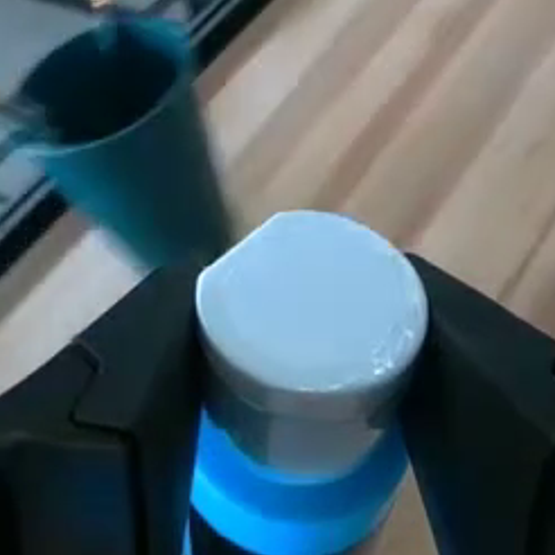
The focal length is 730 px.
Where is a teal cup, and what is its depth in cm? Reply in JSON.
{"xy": [122, 154], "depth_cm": 27.7}
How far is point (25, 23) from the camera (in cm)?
243.0
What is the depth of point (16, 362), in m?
0.349
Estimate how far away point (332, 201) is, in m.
0.359
